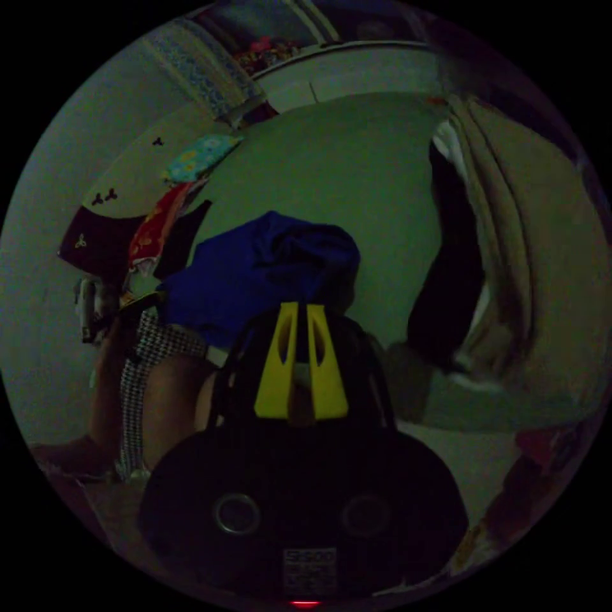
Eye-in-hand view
viewer distance to the spot at pixel x=429, y=196: 30.5 centimeters
depth of the spot at pixel x=308, y=198: 45.4 centimeters
lens-to-spot at pixel x=370, y=161 distance: 40.7 centimeters
real distance the spot at pixel x=429, y=196 to the spot at pixel x=265, y=177: 61.2 centimeters
distant one of the spot at pixel x=269, y=174, the spot at pixel x=310, y=201: The spot at pixel x=269, y=174
